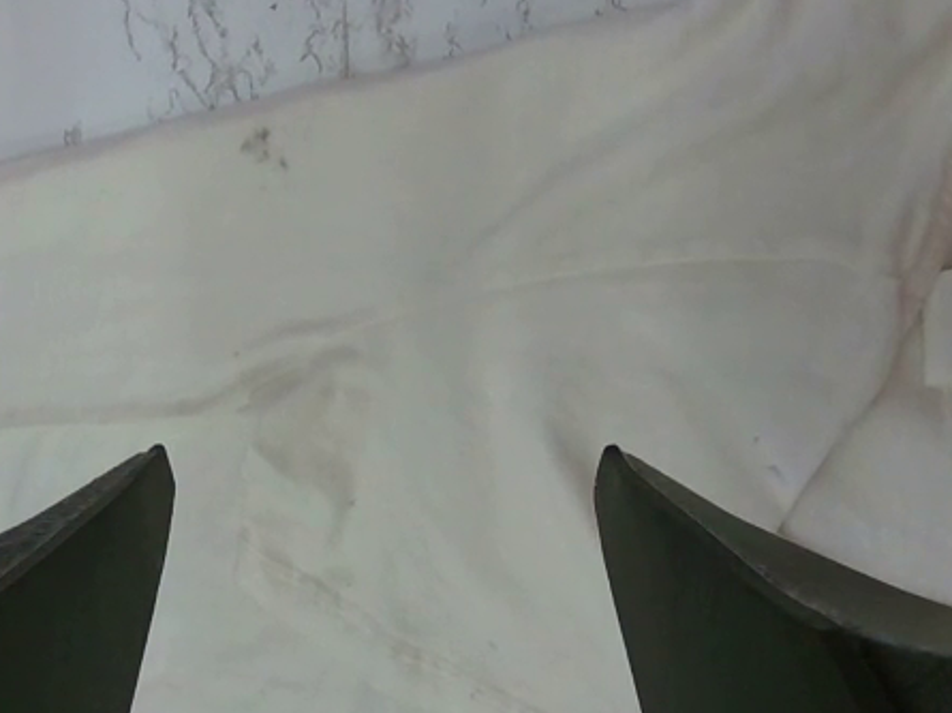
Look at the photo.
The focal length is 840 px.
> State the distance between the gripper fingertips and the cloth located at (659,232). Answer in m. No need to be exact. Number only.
0.15
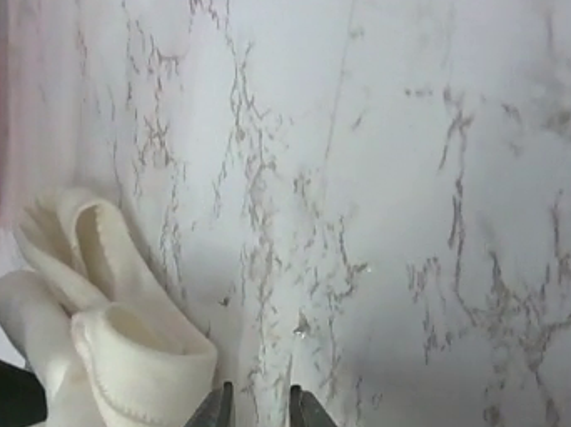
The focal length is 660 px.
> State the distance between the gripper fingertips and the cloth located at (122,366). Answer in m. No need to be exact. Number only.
0.07
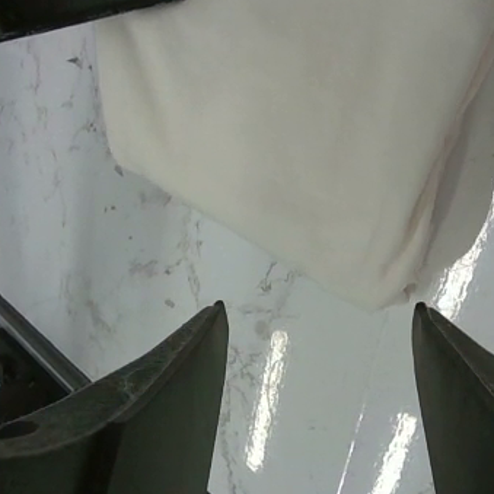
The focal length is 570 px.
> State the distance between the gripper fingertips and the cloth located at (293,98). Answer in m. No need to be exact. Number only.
0.12
